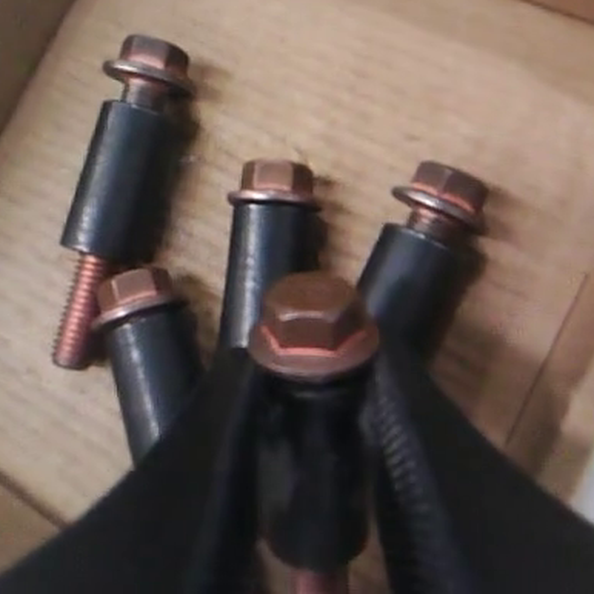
Query: To back away from the cardboard box seen at (547, 28), should the gripper move toward the right or left side of the image?
A: right
B: left
Result: B
Query: Which way, left or right, should the robot turn its wrist to bring the cardboard box seen at (547, 28) to the middle of the picture?
A: right
B: left
Result: A
